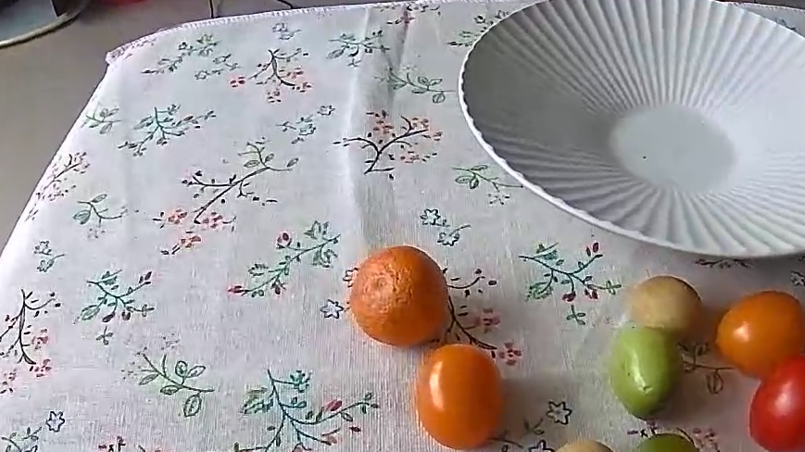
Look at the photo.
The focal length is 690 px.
Picture this frame reflected across its horizontal center line. On which side of the orange tomato located at (457, 390), right or left, does the red tomato located at (801, 407) land? -> right
Were the red tomato located at (801, 407) and the orange tomato located at (457, 390) swapped, would the camera then see the red tomato located at (801, 407) to the left or right of the orange tomato located at (457, 390)? -> left
